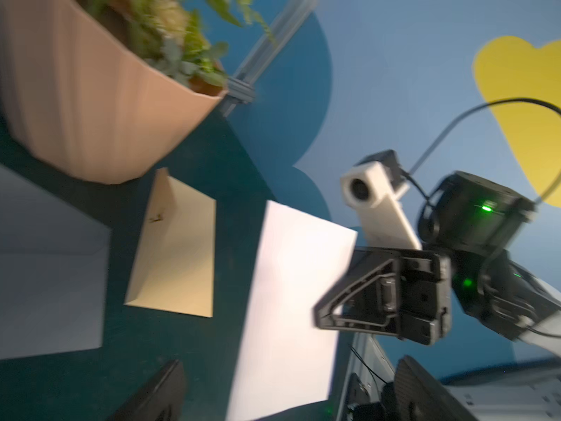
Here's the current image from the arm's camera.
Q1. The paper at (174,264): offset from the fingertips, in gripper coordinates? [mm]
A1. left: 152 millimeters; down: 93 millimeters; forward: 192 millimeters

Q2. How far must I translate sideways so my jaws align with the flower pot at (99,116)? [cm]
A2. left: 17.7 centimeters

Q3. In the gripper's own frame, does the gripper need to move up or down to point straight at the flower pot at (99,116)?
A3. up

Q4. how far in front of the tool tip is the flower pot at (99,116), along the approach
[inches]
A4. around 6.9 inches

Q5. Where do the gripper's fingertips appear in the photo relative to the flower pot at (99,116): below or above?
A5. below

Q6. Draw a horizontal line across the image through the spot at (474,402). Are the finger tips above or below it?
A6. above

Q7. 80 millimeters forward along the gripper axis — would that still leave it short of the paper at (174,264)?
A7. yes

